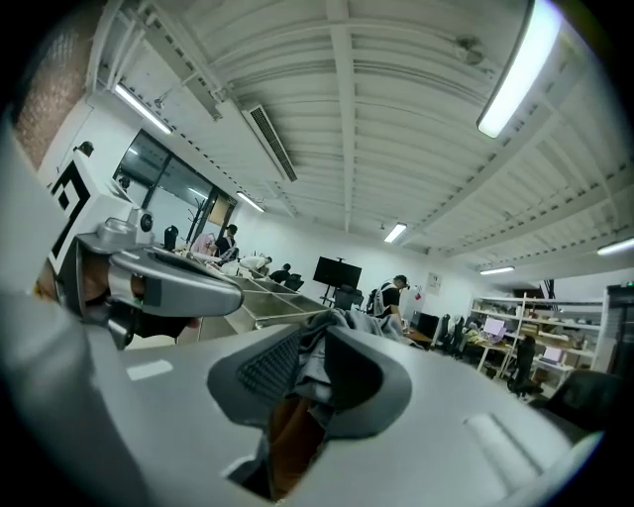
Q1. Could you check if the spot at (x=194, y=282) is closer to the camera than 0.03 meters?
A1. Nope

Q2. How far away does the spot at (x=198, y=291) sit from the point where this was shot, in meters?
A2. 0.076 meters

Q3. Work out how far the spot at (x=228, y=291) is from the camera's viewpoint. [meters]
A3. 0.093 meters

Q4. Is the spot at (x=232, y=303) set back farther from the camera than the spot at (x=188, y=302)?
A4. Yep

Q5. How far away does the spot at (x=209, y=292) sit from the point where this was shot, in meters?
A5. 0.081 meters

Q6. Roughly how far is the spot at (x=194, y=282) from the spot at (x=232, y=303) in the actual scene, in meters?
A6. 0.031 meters

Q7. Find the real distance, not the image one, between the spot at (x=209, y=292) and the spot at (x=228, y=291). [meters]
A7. 0.014 meters

